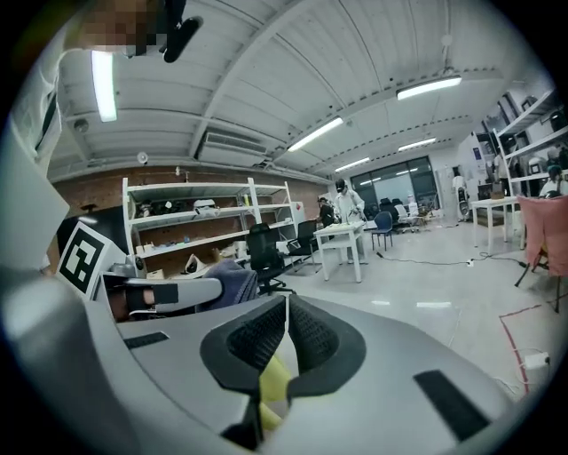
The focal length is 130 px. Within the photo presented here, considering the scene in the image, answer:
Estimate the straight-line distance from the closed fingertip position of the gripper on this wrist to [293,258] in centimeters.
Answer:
320.1

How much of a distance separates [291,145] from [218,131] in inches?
58.25

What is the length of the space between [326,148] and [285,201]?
6.756ft

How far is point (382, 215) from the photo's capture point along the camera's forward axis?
9.335ft

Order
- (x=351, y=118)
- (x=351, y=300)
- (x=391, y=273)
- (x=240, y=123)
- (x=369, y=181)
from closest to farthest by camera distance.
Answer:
(x=351, y=300), (x=391, y=273), (x=240, y=123), (x=351, y=118), (x=369, y=181)

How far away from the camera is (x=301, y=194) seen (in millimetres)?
4930

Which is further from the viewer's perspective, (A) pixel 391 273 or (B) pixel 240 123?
(B) pixel 240 123

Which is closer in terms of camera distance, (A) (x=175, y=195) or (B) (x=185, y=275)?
(B) (x=185, y=275)

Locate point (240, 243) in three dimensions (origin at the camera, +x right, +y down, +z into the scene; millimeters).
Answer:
(-838, 218, 2259)

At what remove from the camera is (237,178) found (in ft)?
10.147

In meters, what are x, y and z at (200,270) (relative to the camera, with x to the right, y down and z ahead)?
(-1.309, 0.588, 1.733)

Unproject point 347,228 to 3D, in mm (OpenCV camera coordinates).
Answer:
(766, -22, 1703)

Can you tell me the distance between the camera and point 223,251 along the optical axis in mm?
2006

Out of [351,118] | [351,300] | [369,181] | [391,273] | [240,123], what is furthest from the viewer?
[369,181]

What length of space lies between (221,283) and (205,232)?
2730mm

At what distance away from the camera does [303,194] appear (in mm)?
5010

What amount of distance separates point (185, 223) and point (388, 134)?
5.568m

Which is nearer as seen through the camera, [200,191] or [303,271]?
[200,191]

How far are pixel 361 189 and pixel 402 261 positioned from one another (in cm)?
400.4

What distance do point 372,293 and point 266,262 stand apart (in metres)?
1.566

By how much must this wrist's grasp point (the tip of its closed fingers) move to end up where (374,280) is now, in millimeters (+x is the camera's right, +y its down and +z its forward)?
(1240, 665, 1591)

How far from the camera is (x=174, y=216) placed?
59.42 inches

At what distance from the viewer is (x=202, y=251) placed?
2286mm

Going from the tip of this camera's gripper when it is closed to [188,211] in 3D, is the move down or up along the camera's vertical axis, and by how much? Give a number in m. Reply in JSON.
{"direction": "up", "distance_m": 0.318}

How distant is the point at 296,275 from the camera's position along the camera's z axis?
8.653 ft

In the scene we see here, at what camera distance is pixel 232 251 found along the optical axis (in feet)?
6.810

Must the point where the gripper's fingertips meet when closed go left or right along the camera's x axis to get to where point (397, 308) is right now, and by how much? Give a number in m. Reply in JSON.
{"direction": "right", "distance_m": 1.109}
